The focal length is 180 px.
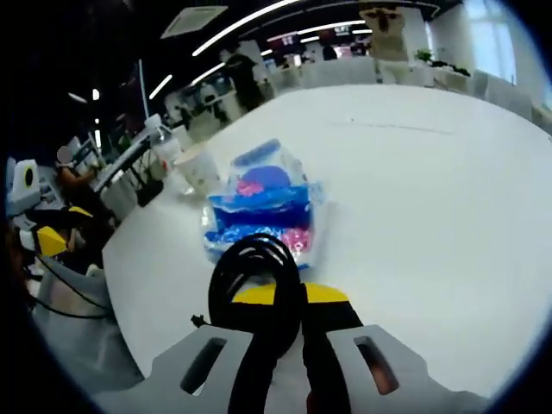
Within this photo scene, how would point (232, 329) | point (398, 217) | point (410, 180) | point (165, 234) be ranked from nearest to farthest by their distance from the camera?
point (232, 329) < point (398, 217) < point (410, 180) < point (165, 234)

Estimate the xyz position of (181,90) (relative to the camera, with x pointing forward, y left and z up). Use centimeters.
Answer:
(357.4, 269.4, 291.8)

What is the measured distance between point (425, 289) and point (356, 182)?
156 millimetres

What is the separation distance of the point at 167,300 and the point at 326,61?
46.96 inches

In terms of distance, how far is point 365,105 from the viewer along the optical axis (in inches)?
17.69

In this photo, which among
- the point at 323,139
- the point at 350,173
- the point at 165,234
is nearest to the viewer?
the point at 350,173

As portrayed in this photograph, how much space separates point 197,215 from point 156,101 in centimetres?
544.4

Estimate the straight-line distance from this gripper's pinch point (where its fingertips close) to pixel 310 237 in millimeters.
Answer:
39

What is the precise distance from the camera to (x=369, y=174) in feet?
0.74

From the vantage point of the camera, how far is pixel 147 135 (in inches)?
15.28

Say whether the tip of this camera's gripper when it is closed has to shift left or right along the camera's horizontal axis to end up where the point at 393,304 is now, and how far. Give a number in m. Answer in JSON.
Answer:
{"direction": "right", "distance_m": 0.075}

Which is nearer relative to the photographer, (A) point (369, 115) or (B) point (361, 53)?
(A) point (369, 115)

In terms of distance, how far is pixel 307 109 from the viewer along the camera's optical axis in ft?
1.78

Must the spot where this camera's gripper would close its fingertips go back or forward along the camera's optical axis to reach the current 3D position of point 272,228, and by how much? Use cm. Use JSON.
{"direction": "forward", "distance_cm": 4.7}

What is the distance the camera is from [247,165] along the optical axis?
31.8 cm

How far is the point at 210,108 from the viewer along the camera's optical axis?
3.88 m

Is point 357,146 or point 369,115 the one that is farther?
point 369,115

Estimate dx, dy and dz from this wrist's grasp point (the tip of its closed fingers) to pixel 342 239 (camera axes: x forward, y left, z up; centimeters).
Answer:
(4.3, -4.6, 1.9)

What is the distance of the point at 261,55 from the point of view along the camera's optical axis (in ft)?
9.68

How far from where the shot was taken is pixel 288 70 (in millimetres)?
2180

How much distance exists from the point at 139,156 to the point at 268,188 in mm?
442

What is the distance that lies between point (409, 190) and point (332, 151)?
15.0 cm

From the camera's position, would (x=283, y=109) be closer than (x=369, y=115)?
No

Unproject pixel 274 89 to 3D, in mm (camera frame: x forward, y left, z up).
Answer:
(2423, 150, 1735)

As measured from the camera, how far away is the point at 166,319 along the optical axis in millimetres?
145

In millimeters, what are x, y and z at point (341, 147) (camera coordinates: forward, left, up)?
(298, -98, 95)

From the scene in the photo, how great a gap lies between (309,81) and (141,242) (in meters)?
1.11
